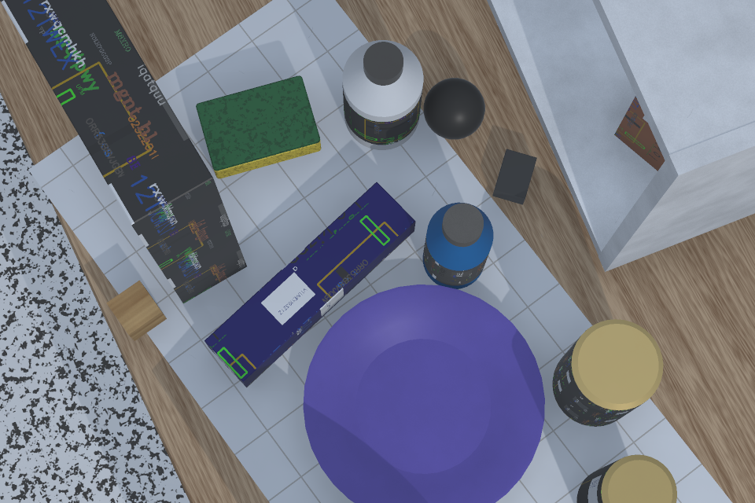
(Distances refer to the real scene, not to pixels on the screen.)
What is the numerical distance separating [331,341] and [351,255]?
6.9 centimetres

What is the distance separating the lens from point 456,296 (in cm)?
118.1

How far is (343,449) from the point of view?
1163 millimetres

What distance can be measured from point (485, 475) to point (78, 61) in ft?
1.482

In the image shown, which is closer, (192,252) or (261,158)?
(192,252)

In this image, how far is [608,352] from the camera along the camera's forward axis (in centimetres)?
107.0

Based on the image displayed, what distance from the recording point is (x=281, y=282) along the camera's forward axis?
1.167 metres

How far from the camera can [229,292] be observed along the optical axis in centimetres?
120.2

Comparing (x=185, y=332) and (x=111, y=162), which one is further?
(x=185, y=332)

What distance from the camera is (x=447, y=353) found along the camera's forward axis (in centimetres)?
118.8

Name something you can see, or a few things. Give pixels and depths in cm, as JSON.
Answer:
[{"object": "sponge", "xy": [259, 126], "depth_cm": 120.0}, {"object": "plate", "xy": [424, 399], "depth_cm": 118.0}]

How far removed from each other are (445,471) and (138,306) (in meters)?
0.273

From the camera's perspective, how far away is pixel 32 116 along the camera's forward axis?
48.56 inches

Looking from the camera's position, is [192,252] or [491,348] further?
[491,348]

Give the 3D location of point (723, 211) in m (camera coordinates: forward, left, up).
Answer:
(1.144, -0.265, 0.030)

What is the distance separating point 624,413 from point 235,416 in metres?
0.305

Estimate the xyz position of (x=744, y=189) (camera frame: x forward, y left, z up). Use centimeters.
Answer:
(107.5, -26.4, 4.5)

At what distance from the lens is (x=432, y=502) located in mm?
1152
